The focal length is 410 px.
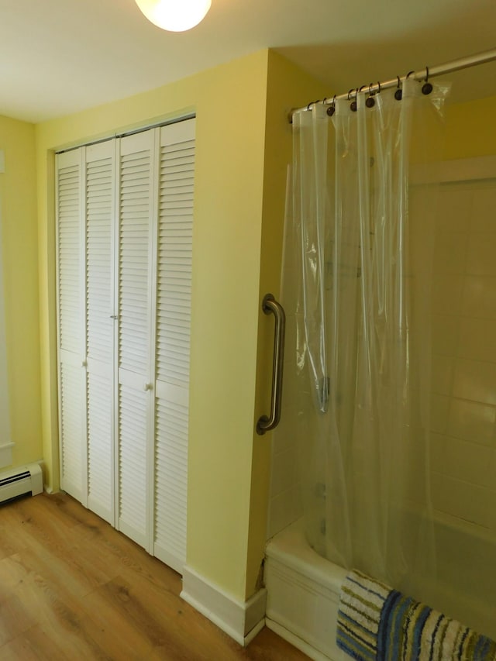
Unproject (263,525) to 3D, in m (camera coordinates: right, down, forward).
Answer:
(0.06, 0.75, 1.58)

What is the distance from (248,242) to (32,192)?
1577mm

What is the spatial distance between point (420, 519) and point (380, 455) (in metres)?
0.25

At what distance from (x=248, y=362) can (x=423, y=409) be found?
59 cm

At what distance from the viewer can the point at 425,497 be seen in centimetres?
134

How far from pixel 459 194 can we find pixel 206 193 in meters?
1.03

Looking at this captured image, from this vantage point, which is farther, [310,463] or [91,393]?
[91,393]

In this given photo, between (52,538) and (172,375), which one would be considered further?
(52,538)

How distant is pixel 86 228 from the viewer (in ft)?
6.87

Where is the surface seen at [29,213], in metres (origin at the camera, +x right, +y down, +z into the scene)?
(-1.23, -0.66, 2.30)

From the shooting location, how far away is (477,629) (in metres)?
1.54

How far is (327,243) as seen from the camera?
55.1 inches

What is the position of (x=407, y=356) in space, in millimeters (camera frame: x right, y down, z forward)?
(491, 81, 1263)

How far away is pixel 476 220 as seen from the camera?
5.36 ft

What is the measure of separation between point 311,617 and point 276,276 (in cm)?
125

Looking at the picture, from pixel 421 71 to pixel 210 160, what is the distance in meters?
0.72

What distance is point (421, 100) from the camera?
3.78ft

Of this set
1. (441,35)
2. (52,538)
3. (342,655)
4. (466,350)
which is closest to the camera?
(441,35)

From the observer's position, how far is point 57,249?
230 cm

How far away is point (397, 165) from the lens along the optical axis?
1192 mm

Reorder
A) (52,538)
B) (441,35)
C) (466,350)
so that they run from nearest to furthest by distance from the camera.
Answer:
(441,35), (466,350), (52,538)

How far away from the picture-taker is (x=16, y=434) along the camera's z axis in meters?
2.41

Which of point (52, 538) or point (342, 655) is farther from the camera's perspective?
point (52, 538)
